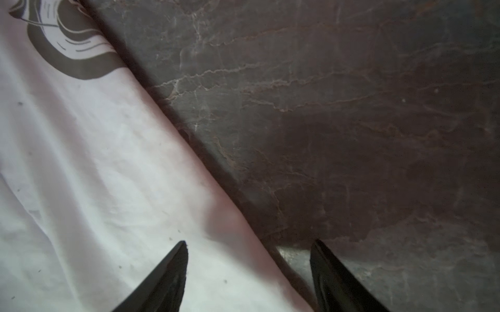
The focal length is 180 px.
[request] would 3 inches of forward travel leave the gripper short of the cloth located at <110, 191>
Answer in JSON.
[reply] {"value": false}
[request] what sideways move puts the gripper in line with the cloth located at <110, 191>, in inches? Round it. Answer in JSON. Positive means right.
[reply] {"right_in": -4}
